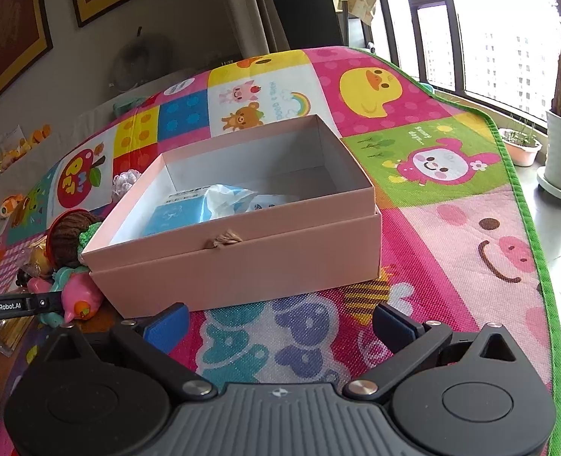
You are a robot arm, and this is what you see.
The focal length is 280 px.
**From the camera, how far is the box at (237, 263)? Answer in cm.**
Somewhere near 16.3 centimeters.

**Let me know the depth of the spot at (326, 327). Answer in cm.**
15.8 centimeters from the camera.

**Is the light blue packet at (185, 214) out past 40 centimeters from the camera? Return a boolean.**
False

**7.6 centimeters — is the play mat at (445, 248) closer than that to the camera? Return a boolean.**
False

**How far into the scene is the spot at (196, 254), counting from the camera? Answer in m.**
0.158 meters, roughly.

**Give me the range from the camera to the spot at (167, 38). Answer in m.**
Approximately 1.038 meters.

